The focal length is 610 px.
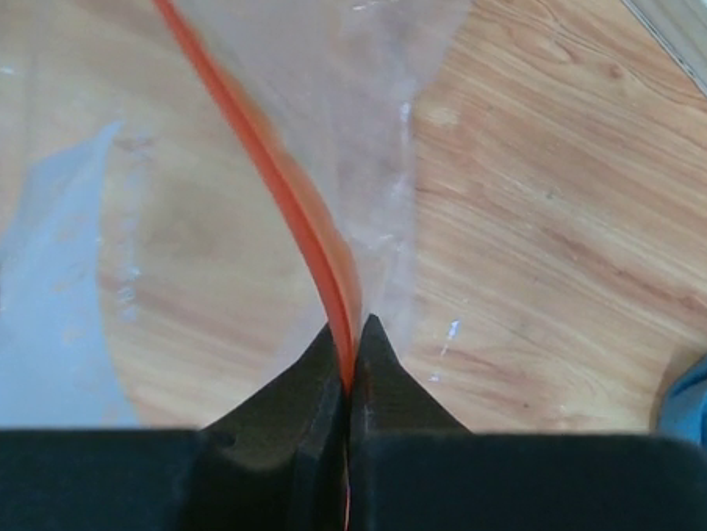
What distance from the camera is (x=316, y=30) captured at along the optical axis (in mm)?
349

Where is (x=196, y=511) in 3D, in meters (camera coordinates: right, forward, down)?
(-0.009, 0.037, 0.014)

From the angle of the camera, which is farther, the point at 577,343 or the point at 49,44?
the point at 577,343

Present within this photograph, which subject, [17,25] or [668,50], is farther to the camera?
[668,50]

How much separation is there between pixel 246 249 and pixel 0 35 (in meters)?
0.172

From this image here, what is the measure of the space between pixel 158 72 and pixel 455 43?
173 mm

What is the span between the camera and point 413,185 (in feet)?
1.200

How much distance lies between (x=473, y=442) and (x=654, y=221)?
40.7 cm

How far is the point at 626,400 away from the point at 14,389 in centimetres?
37.5

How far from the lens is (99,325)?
34.9 cm

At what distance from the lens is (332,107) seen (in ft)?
1.165

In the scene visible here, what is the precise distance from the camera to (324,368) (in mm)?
106

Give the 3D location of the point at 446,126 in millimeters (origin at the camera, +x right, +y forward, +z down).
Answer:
(57, 365, -84)

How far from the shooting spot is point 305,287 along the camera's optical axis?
364mm

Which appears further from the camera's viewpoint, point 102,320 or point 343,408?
point 102,320

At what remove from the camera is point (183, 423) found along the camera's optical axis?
36.1 centimetres

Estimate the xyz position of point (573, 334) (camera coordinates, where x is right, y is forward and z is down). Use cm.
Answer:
(14.3, 39.0, 4.5)

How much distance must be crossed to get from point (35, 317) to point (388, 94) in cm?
23.6

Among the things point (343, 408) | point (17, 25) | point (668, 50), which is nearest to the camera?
point (343, 408)

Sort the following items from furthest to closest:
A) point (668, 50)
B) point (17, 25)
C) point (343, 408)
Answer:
point (668, 50) → point (17, 25) → point (343, 408)

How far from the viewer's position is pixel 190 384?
14.16 inches

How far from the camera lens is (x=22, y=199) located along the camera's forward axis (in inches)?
13.28

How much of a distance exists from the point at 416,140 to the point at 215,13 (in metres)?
0.135
